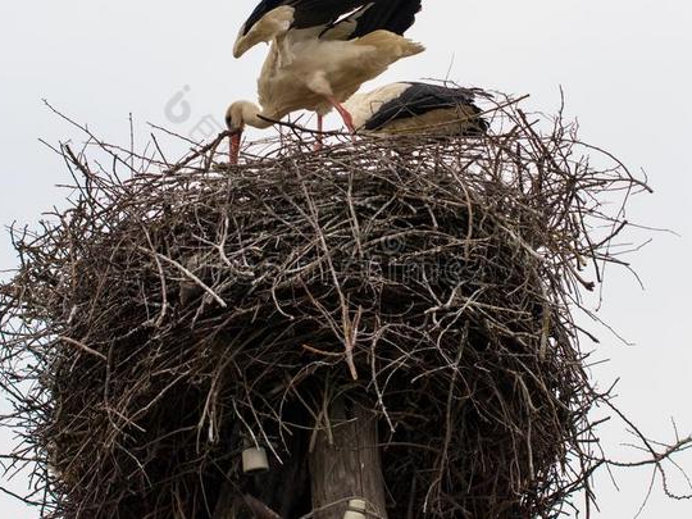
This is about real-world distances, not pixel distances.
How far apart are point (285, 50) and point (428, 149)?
4013 millimetres

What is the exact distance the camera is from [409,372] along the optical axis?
1163 centimetres

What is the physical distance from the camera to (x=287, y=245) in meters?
11.6

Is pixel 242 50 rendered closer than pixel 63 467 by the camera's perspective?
No

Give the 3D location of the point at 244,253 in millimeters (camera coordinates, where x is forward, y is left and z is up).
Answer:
(11428, 400, 25)

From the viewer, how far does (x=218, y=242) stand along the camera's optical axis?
38.0 ft

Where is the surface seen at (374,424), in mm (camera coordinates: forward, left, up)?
(11891, -118, -675)

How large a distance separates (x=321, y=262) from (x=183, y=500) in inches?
57.8

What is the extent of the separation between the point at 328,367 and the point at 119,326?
871 mm

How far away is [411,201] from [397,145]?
0.69 meters

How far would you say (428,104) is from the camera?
16533 millimetres

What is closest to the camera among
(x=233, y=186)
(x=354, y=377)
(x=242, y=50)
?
(x=354, y=377)

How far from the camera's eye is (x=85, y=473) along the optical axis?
1176 cm

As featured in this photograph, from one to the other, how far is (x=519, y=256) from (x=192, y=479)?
1672mm

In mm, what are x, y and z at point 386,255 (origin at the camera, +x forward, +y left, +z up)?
(11555, -160, 15)

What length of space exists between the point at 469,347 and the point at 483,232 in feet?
2.15

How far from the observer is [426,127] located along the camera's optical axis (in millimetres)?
14080

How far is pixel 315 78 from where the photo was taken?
54.7 feet

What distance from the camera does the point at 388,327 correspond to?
440 inches

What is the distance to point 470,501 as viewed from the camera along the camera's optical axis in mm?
12111

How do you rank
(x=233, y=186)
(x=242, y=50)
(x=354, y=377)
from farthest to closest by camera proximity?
1. (x=242, y=50)
2. (x=233, y=186)
3. (x=354, y=377)

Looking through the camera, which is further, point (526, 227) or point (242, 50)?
point (242, 50)
